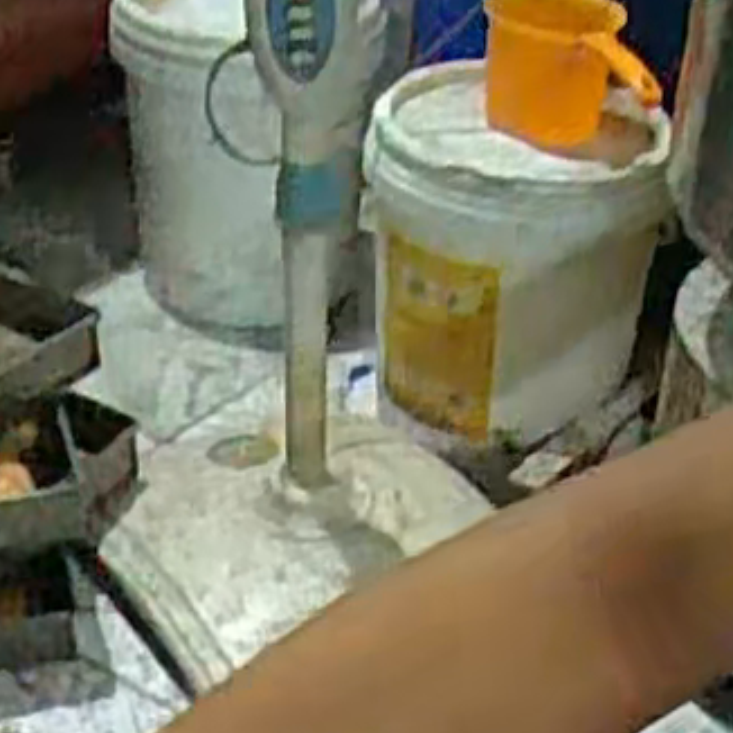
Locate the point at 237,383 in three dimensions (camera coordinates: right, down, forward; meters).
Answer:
(-0.162, 0.022, 1.928)

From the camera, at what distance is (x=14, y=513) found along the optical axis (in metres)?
1.35

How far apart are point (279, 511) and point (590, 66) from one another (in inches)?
22.94

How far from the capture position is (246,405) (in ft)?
6.09

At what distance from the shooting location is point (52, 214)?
2179 millimetres

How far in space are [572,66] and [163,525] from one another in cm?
65.1

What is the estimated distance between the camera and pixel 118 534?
4.979 feet

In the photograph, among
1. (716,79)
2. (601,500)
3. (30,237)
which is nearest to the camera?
(601,500)

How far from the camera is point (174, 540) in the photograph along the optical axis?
1502 millimetres

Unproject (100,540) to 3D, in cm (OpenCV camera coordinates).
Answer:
(-26.4, 17.3, 152.6)

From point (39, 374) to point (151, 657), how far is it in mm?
293

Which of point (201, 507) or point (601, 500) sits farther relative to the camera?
point (201, 507)

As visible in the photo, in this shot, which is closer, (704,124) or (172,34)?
(704,124)

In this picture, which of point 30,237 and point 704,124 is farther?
point 30,237

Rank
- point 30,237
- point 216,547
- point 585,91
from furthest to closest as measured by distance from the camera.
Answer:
point 30,237, point 585,91, point 216,547

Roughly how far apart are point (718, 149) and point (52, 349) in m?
0.66

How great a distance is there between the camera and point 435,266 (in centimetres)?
160.3

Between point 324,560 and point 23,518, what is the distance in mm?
290

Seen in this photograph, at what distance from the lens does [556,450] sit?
1651mm

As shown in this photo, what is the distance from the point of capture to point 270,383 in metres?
1.91

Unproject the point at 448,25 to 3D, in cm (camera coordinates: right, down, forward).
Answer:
(9.6, -39.5, 178.4)

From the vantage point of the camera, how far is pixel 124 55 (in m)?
1.99

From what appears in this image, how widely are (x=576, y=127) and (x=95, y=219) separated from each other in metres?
0.81
